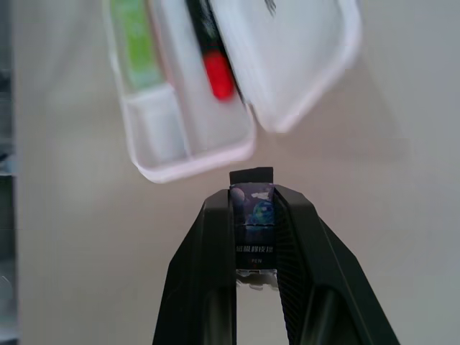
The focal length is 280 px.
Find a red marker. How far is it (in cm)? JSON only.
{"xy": [219, 73], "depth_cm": 21.8}
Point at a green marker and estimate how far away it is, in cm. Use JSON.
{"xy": [142, 70], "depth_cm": 22.5}
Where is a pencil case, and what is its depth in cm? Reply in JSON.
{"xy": [195, 134], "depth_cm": 21.8}
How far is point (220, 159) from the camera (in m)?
0.203
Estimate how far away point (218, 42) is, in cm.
22.9
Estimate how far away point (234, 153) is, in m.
0.202
